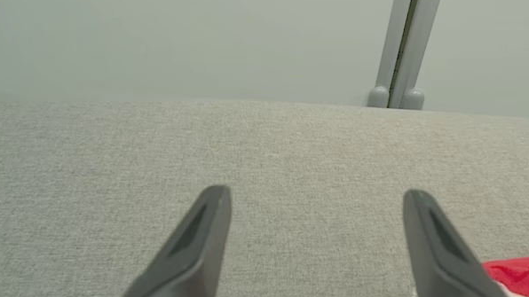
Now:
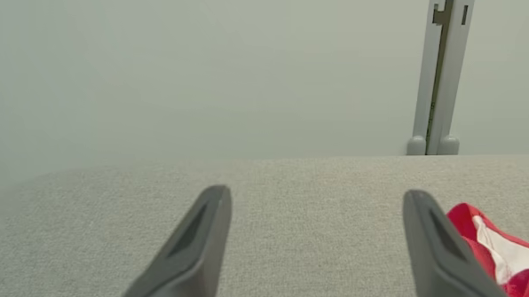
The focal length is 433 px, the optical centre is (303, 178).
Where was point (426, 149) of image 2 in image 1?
[388, 101]
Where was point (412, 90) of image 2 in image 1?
[379, 34]
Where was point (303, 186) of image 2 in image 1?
[241, 135]
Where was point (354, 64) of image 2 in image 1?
out of view
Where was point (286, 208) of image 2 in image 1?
[214, 163]
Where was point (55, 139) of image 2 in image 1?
out of view
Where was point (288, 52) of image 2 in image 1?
out of view
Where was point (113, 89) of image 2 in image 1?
out of view
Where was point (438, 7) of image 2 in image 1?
out of view
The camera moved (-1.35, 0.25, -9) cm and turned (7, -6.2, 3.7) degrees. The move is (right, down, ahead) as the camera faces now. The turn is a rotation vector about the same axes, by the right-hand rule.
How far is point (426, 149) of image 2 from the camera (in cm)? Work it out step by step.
Same point in image 1: (388, 101)
Lens distortion: small
Without the rotation = (388, 101) rotated by (-7, 6.2, -3.7) degrees = (433, 146)
Disparity in x = 433 - 426 = 7 px, too small to triangulate
Depth by eye ≈ 94.3 cm
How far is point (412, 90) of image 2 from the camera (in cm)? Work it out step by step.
Same point in image 1: (379, 34)
Lens distortion: small
Without the rotation = (379, 34) rotated by (-7, 6.2, -3.7) degrees = (417, 82)
Disparity in y = 82 - 90 = -8 px, too small to triangulate
Depth by eye ≈ 86.6 cm
